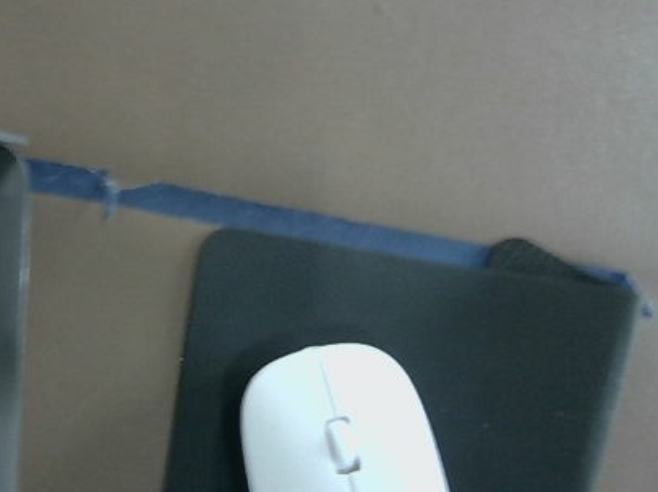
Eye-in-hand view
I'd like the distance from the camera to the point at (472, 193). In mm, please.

Approximately 259 mm.

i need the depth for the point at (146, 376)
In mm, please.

227 mm from the camera.

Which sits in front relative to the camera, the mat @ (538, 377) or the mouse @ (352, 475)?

The mouse sits closer.

